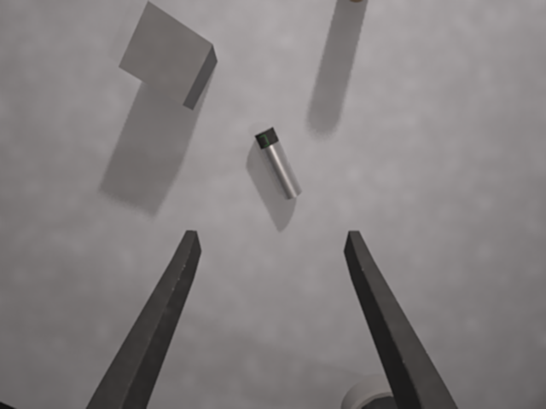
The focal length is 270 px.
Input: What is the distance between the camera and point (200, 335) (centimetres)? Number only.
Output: 28.9
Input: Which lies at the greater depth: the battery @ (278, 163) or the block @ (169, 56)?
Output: battery
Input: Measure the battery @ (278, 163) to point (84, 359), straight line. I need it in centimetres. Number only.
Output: 28.6
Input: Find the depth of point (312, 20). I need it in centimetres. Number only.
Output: 22.5
